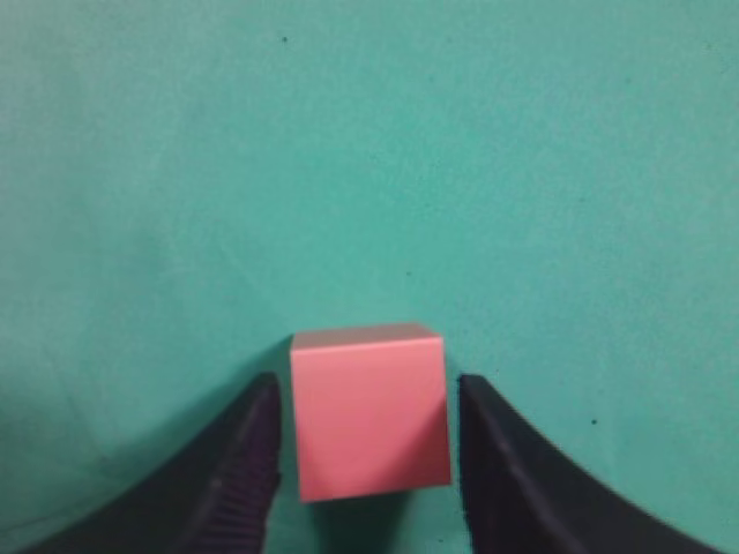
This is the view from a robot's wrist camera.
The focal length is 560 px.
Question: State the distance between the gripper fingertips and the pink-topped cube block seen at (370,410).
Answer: Roughly 9 mm.

